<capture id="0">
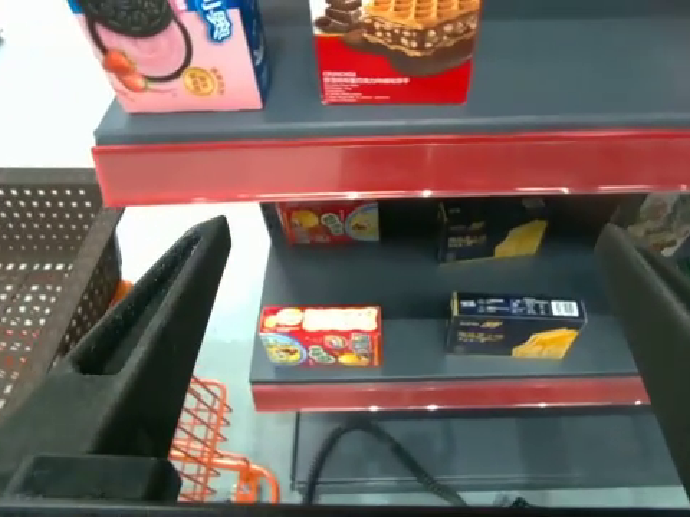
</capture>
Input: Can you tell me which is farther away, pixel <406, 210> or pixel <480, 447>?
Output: pixel <480, 447>
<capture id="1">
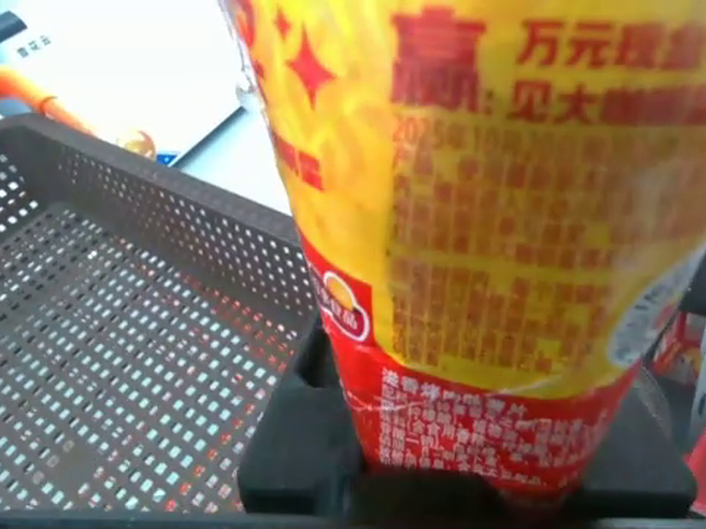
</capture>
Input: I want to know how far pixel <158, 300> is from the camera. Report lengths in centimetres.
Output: 39.3
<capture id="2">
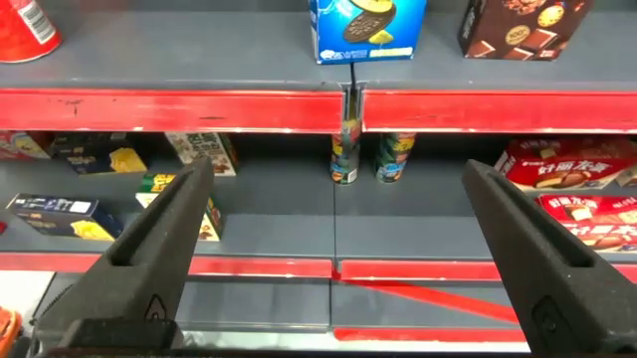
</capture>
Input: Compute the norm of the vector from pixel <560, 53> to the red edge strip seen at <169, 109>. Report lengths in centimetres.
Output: 39.3
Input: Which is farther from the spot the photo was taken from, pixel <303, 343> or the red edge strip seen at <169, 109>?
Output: pixel <303, 343>
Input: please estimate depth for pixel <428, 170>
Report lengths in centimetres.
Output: 72.1
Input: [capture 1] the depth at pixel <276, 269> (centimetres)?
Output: 32.7
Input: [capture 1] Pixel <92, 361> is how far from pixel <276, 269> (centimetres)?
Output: 15.7
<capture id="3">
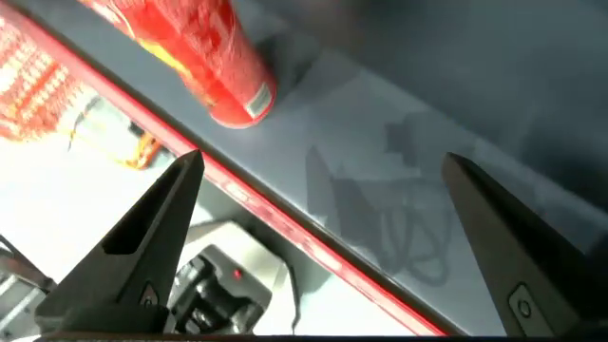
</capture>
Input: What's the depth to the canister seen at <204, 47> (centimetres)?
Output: 17.5
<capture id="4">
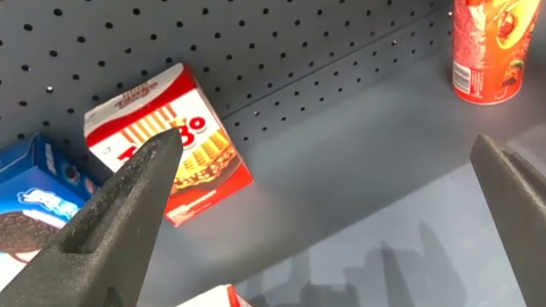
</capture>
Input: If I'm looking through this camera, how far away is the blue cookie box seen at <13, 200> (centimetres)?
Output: 29.0
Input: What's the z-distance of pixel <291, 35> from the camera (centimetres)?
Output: 35.1
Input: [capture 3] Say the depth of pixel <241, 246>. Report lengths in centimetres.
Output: 103.2
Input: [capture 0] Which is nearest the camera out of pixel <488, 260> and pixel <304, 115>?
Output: pixel <304, 115>
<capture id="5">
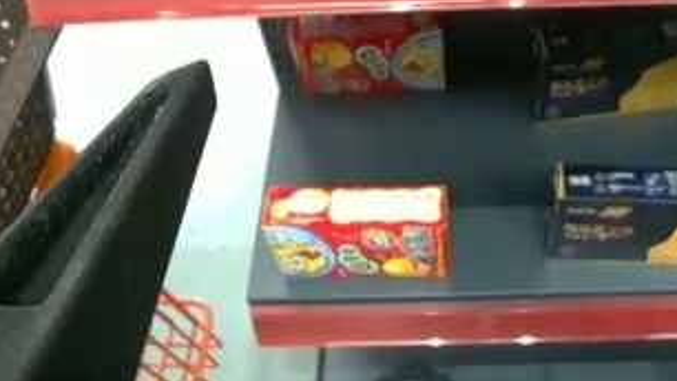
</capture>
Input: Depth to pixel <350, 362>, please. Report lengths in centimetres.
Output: 98.4
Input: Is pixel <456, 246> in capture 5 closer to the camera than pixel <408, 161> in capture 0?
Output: No
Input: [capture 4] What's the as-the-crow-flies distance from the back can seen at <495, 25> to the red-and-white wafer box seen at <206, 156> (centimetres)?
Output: 26.5
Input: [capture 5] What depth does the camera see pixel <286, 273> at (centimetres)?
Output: 63.8
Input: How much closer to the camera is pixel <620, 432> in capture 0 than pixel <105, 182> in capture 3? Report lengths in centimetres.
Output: 35.6
